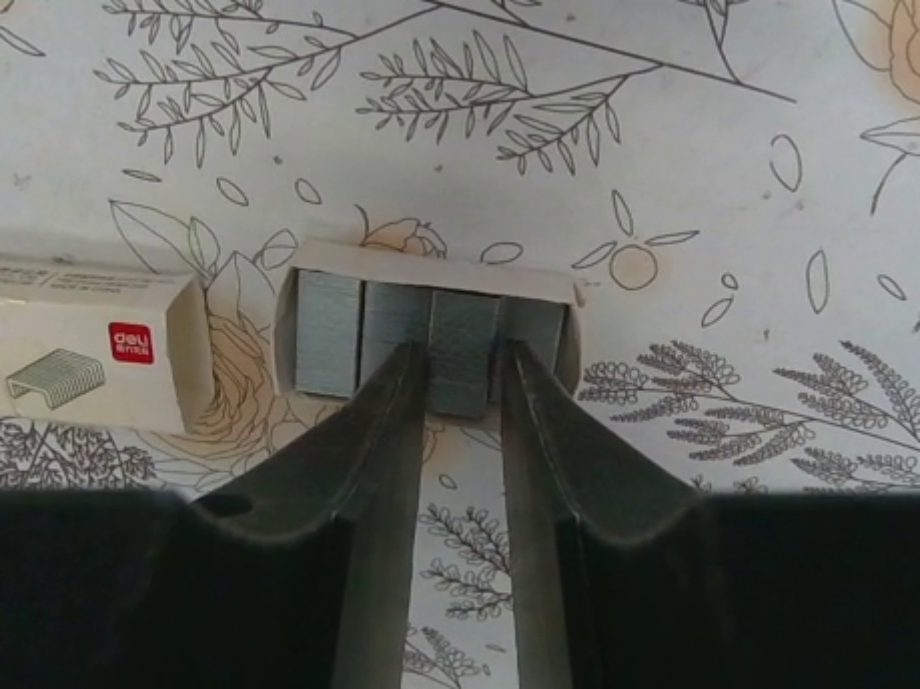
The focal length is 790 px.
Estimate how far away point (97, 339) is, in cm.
15.1
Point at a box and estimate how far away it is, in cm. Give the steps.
Position in the image: (21, 339)
Endpoints: (51, 419), (65, 265)
Size in the image = √((65 − 51)² + (419 − 265)²) = 155 px
Actual size ≈ 3.2 cm
Distance = focal length × actual size / size in the image = 790 × 3.2 / 155 = 16.3 cm
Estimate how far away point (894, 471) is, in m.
0.16
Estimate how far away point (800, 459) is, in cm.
16.4
